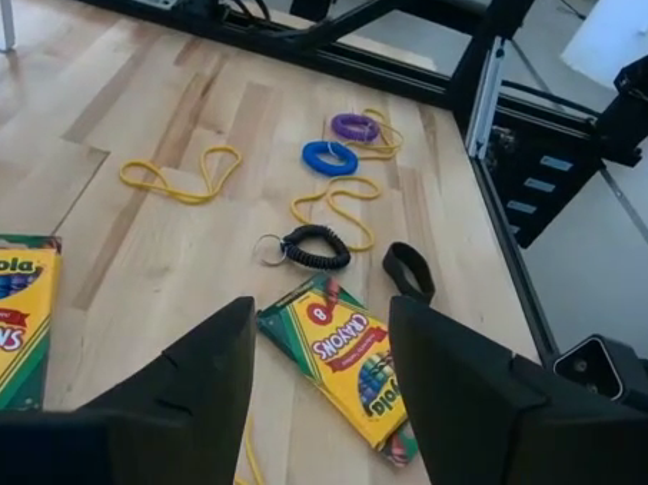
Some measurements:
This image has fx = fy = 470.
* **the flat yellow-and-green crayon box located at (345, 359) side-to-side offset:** 2.7 centimetres right.
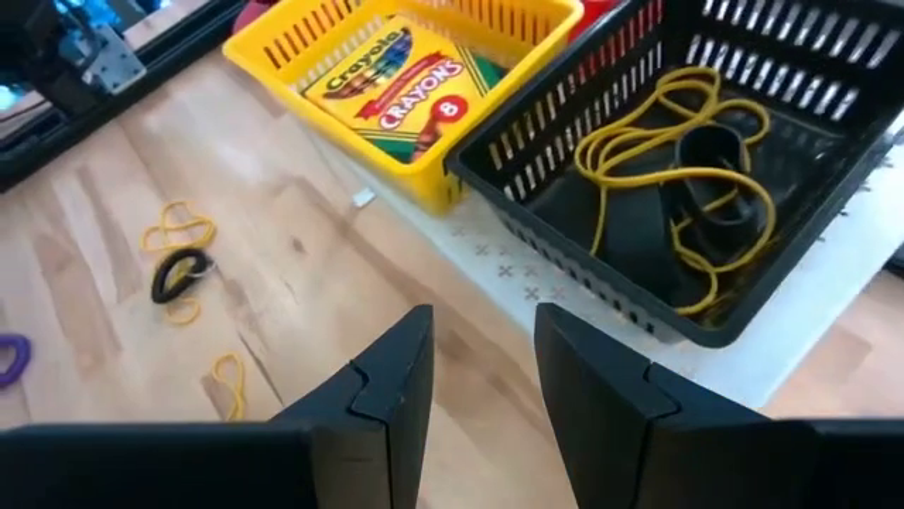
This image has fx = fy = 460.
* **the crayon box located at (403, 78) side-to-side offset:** 3.4 centimetres left.
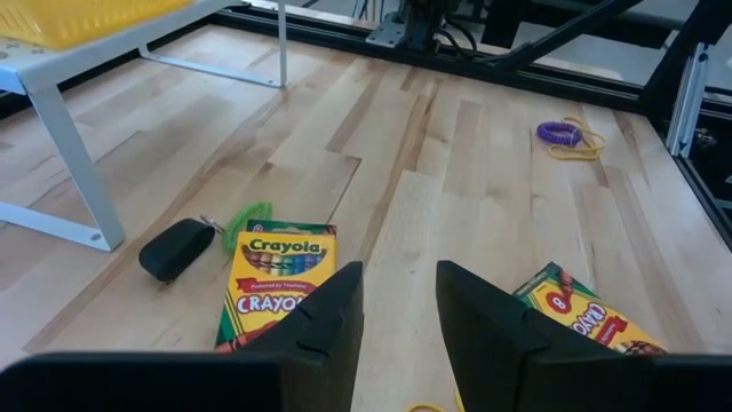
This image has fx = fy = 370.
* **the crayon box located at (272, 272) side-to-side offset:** 7.7 centimetres left.
